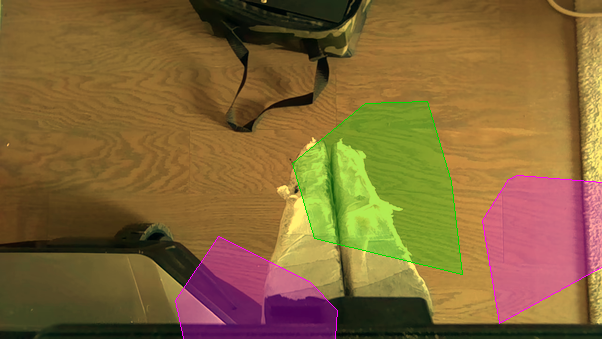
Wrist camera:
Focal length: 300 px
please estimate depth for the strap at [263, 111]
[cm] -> Maybe 59.1cm.
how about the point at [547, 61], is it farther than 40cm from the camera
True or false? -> true
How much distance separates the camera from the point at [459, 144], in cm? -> It's roughly 57.8cm from the lens.
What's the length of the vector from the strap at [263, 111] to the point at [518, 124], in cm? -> Around 49.3cm.
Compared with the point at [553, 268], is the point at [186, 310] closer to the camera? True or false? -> true
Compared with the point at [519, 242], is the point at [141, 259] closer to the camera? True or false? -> true
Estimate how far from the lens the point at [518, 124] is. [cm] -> The depth is 57.6cm.
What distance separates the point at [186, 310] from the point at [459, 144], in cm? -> Around 53.7cm.
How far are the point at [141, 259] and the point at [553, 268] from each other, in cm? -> Close to 70.8cm.
